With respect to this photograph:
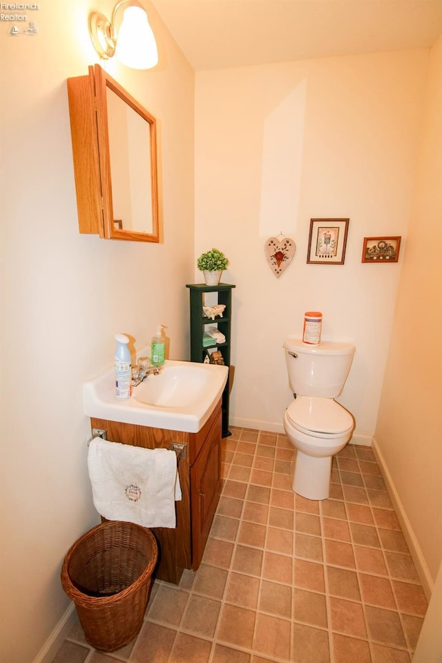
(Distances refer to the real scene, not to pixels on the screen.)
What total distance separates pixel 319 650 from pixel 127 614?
73 cm

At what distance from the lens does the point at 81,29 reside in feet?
3.23

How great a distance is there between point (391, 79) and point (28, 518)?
2.77 meters

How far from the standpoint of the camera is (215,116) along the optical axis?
2.03 metres

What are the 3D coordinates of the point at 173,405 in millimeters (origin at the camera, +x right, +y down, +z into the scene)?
(-229, 356, 1436)

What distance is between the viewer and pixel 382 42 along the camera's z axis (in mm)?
1668

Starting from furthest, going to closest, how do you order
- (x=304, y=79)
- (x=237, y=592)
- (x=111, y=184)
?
1. (x=304, y=79)
2. (x=237, y=592)
3. (x=111, y=184)

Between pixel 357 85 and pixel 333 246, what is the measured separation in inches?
37.3

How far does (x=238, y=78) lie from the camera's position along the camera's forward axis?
1.95m

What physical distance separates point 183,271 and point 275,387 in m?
1.15

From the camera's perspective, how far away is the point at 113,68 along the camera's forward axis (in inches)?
45.4

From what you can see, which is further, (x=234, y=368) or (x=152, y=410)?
(x=234, y=368)

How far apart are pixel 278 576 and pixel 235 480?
62cm

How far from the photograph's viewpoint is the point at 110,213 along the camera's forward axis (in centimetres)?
101

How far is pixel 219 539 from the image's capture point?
5.08 feet

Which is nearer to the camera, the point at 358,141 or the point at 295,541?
the point at 295,541

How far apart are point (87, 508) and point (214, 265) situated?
4.95 feet

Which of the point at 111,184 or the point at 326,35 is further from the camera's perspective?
the point at 326,35

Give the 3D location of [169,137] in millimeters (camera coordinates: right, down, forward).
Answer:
(-298, -1126, 1719)

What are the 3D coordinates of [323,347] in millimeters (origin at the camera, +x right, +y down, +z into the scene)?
(697, 110, 2016)

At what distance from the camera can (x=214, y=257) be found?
2.01 meters

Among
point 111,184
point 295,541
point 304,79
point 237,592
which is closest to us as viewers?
point 111,184

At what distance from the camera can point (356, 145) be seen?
1877 millimetres
